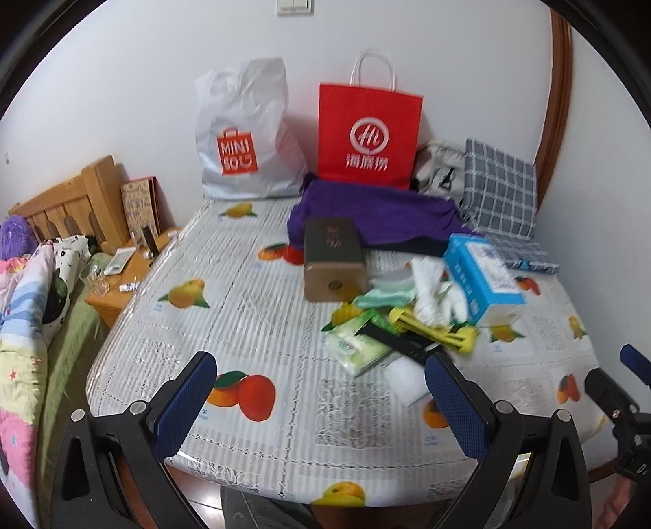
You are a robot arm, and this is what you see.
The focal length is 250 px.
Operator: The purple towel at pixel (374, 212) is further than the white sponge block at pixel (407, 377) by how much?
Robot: 11.0 inches
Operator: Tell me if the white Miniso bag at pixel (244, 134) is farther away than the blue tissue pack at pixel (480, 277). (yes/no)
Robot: yes
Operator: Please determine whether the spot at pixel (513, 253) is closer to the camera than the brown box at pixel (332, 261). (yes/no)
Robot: no
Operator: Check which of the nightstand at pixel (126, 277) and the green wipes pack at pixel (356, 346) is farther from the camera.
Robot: the nightstand
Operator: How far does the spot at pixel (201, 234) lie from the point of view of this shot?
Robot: 17.6 inches
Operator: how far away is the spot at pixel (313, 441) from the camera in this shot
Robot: 8.3 inches
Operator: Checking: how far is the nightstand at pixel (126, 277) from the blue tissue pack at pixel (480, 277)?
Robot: 33.9 inches
